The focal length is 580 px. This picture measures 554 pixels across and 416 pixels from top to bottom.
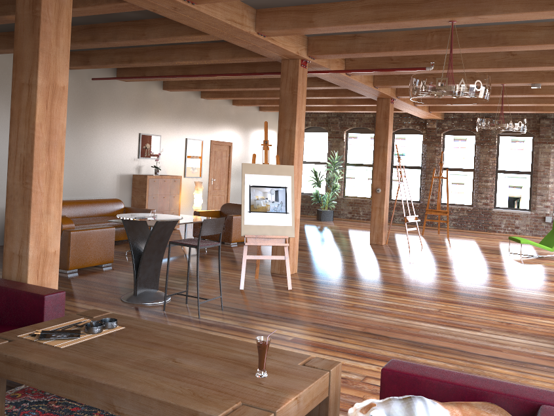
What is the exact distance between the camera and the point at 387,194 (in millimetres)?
12304

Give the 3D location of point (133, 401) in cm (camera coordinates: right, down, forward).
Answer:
(-61, 83, 256)

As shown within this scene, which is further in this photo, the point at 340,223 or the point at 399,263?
the point at 340,223

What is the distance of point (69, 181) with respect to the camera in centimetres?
1084

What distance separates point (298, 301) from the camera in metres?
6.77

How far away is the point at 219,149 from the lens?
15.2 meters

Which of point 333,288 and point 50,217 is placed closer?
point 50,217

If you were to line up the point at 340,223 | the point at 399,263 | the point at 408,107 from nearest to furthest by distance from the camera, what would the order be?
1. the point at 399,263
2. the point at 408,107
3. the point at 340,223

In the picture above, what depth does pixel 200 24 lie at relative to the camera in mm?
6362

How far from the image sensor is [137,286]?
6364 millimetres

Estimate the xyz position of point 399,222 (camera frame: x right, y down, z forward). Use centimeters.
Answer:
(356, 41, 1695)

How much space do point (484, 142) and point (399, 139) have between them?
2429 mm

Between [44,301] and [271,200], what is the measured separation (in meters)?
3.90

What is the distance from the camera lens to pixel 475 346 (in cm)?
536

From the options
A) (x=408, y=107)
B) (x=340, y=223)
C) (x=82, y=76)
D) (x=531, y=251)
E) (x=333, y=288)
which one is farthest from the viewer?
(x=340, y=223)

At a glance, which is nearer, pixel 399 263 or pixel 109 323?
pixel 109 323

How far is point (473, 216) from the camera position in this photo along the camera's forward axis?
52.4ft

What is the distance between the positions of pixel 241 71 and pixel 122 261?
12.9ft

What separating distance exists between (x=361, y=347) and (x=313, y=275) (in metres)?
3.29

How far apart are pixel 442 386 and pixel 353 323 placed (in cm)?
321

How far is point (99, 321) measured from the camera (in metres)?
3.52

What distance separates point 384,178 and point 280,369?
959 cm

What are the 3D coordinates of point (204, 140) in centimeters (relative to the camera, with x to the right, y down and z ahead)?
(-182, -170, 1454)
